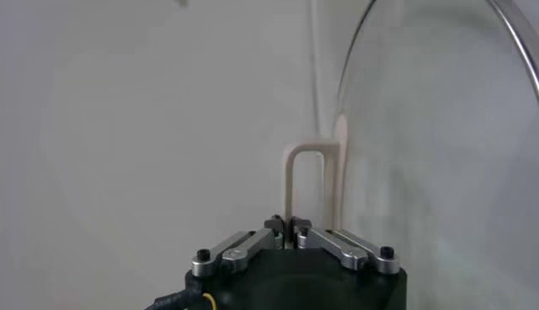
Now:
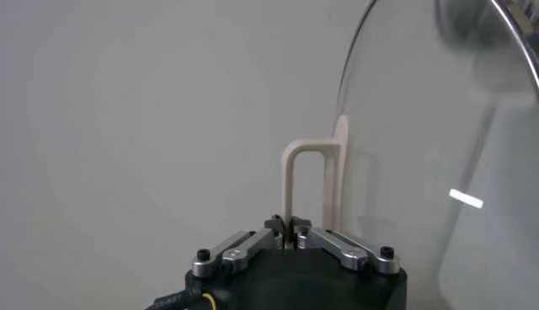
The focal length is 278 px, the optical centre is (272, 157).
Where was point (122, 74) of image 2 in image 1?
out of view
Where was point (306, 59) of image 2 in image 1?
[140, 45]
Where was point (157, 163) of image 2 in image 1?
[33, 177]
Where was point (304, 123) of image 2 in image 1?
[156, 102]
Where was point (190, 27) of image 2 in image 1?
[27, 40]
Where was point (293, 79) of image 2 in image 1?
[134, 65]
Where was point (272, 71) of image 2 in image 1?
[113, 63]
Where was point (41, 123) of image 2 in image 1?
out of view
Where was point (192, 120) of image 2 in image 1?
[54, 126]
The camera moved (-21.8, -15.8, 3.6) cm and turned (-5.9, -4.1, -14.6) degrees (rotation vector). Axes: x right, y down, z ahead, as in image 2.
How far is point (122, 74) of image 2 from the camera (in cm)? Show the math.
Same point in image 1: out of view, so can't triangulate
Depth ≈ 54.7 cm
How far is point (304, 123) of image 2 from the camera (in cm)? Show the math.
Same point in image 1: (156, 102)
Lens distortion: small
With the camera's turn undone = (156, 102) rotated by (5.9, 4.1, 14.6) degrees = (196, 48)
Parallax in x = 196 - 304 = -108 px
Pixels from centre = 196 - 272 = -76 px
Depth = (focal length · move right - pixels from centre · move ahead) / parallax = (278 · (-21.8) - (-76) · 3.6) / (-108) = (-6060.4 - (-273.6)) / (-108) = -5786.8 / (-108) = 53.6 cm
